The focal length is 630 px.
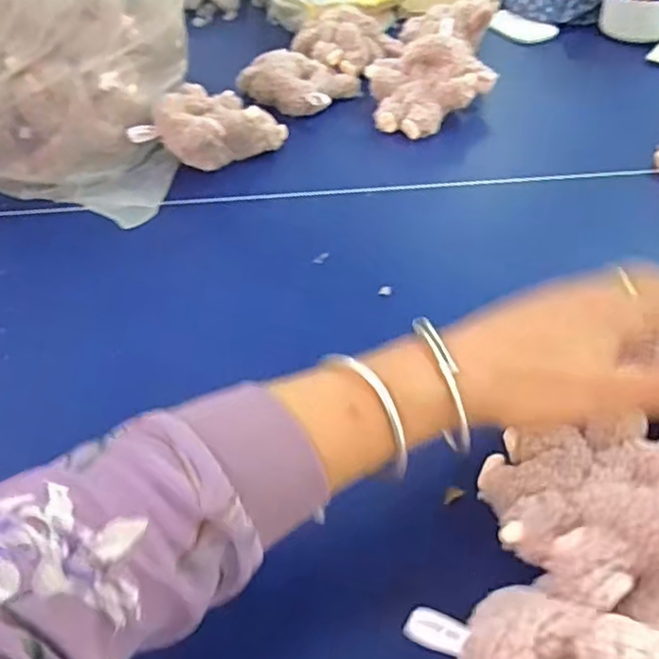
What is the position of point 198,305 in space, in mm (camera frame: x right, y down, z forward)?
(-129, -24, 619)

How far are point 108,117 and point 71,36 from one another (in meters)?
0.075

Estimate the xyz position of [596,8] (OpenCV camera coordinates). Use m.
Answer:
(0.335, -0.403, 0.793)

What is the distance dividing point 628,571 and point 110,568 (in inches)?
9.03

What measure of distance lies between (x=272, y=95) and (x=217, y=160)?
131 mm

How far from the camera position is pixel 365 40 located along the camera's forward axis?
74.8cm

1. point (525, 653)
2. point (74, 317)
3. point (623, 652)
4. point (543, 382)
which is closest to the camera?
point (623, 652)

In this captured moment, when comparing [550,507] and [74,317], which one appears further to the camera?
[74,317]

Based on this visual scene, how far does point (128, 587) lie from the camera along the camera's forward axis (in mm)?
244

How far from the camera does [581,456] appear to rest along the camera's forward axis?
1.149 ft

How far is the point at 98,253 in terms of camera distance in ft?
1.896

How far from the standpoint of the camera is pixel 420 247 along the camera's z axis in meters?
0.670

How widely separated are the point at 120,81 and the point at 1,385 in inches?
11.97

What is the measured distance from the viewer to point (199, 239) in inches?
24.14

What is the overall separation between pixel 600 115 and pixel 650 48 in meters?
0.152

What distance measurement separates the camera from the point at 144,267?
1.949 ft

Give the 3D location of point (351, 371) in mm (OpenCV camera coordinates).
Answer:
(11, 20, 299)

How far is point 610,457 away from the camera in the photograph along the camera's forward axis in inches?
13.57

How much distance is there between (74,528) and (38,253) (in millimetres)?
405

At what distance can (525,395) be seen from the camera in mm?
296

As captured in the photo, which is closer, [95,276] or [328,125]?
[95,276]

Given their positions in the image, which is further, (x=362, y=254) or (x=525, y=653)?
(x=362, y=254)

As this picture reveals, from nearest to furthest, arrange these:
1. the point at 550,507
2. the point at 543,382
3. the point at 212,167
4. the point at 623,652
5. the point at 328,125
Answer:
the point at 623,652 → the point at 543,382 → the point at 550,507 → the point at 212,167 → the point at 328,125
